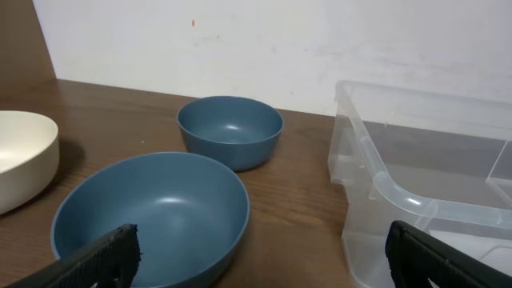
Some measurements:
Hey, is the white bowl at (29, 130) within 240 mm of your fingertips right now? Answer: No
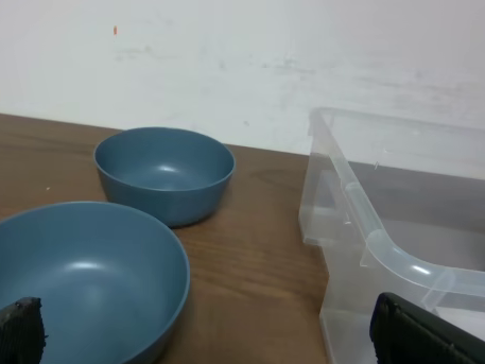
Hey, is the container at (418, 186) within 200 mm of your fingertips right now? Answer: No
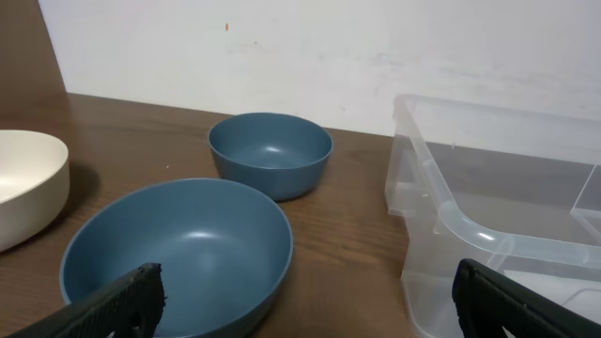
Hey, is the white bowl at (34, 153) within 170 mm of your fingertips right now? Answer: No
